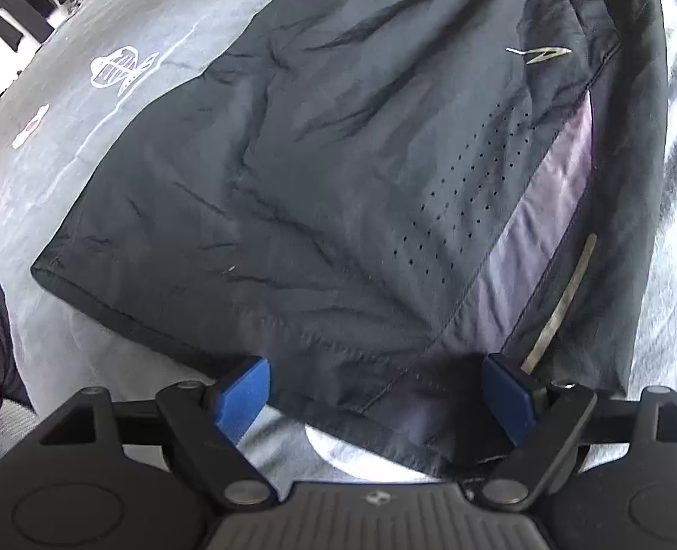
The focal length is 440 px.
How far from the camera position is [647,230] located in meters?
0.116

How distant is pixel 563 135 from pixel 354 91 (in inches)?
3.68

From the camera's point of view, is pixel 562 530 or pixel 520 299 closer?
pixel 562 530

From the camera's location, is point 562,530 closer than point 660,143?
Yes

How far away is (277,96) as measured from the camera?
20.2cm

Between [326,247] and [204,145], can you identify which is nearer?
[326,247]

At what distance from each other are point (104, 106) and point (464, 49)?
32.6 centimetres

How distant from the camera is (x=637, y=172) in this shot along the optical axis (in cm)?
12.2

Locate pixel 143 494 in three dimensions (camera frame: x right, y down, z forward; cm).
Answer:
(-2.8, 3.1, 5.2)

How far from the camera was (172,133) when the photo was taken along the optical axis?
220 millimetres

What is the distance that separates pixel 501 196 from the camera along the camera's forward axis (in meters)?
0.150

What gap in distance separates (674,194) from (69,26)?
0.893 meters

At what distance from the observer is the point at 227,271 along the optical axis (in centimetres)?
18.4

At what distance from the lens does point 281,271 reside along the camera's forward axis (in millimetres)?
176

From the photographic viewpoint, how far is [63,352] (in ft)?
0.728

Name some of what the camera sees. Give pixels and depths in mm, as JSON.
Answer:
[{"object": "hem", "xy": [321, 383], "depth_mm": 153}]

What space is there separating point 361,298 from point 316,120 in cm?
8.4

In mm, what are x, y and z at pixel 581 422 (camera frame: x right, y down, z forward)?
(47, 30, 74)
